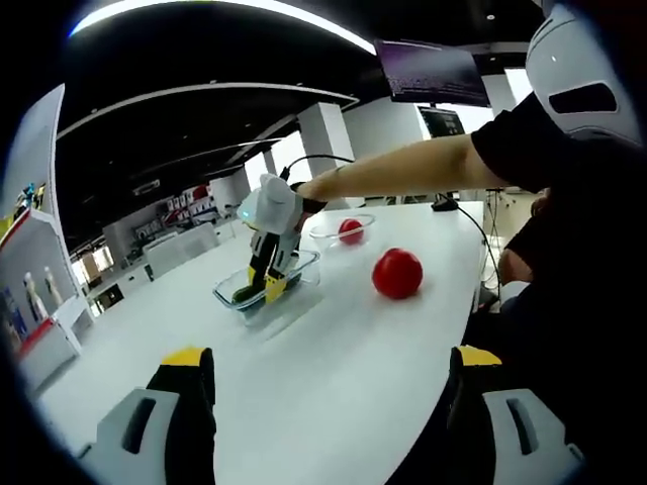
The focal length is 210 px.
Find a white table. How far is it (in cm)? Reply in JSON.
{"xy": [324, 374], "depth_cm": 20.4}
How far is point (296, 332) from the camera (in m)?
0.28
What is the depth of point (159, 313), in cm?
43.5
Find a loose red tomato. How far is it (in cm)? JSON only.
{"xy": [397, 273], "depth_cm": 27.9}
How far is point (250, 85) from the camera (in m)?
2.32
